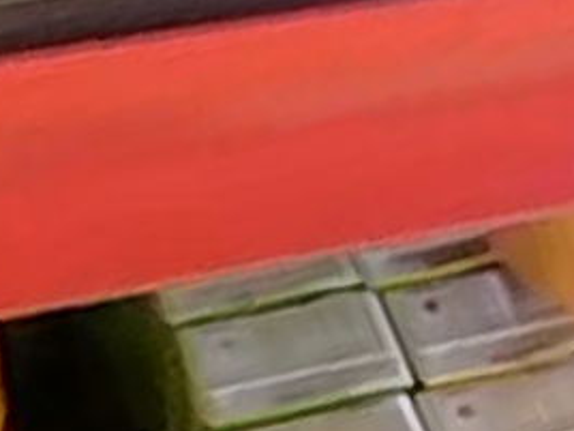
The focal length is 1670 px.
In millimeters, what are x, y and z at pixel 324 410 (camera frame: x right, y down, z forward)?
(11, 58, 498)

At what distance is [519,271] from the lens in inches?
20.99

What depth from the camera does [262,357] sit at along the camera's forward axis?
0.508 meters

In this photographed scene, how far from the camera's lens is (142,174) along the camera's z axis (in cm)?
30.5

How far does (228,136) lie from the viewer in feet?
1.013

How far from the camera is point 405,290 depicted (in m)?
0.531

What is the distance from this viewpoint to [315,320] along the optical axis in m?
0.518

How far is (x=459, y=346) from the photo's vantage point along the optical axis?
51.7 centimetres

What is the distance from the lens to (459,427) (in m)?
0.495

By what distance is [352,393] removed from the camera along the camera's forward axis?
0.502 m
